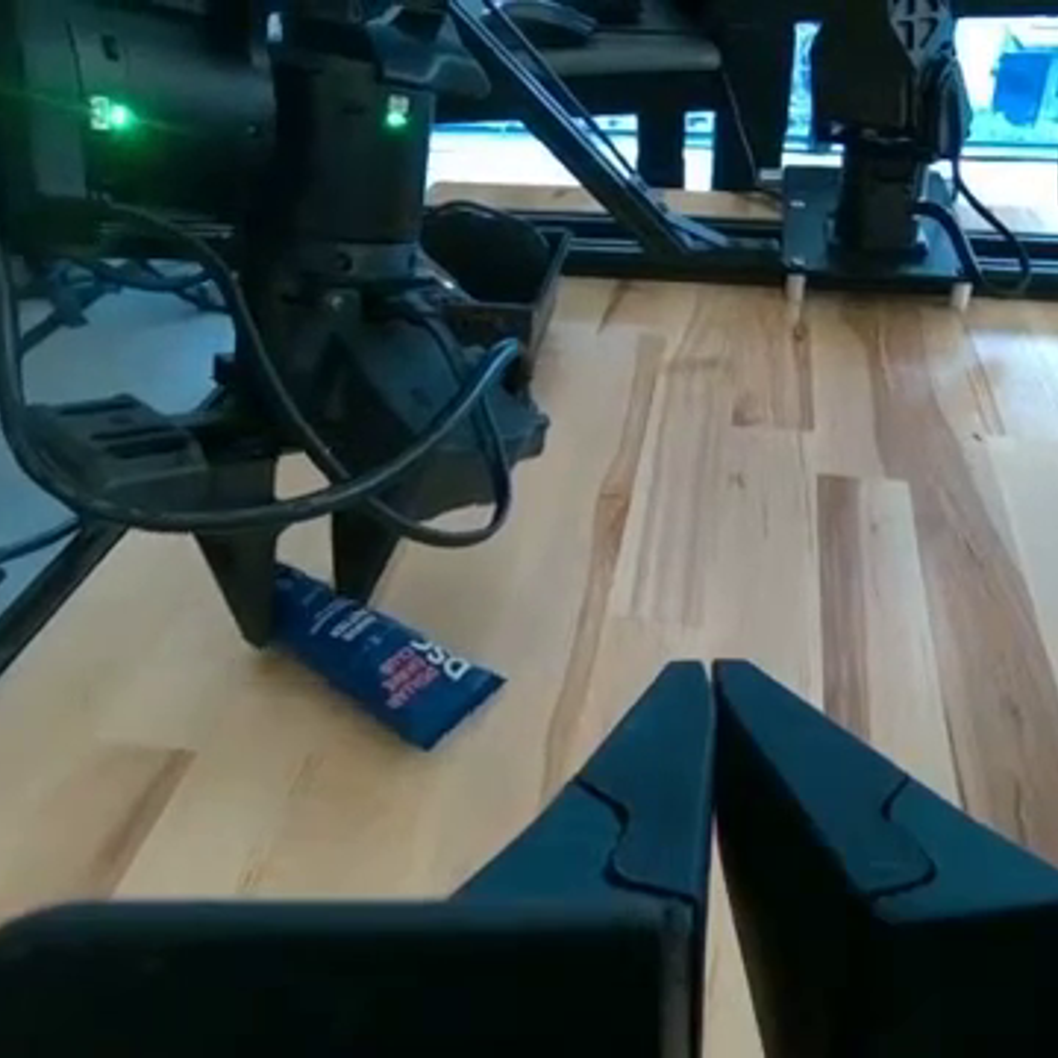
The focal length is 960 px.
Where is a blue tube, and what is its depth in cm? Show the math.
Position in the image: (407, 680)
Edges: (353, 699), (395, 622)
Size in pixels = √((395 - 353)² + (699 - 622)²) = 88 px
True size ≈ 3.2 cm
Depth = focal length × true size / size in pixels = 960 × 3.2 / 88 = 34.9 cm
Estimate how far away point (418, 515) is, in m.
0.30
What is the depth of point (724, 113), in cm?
96.0
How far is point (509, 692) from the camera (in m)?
0.36
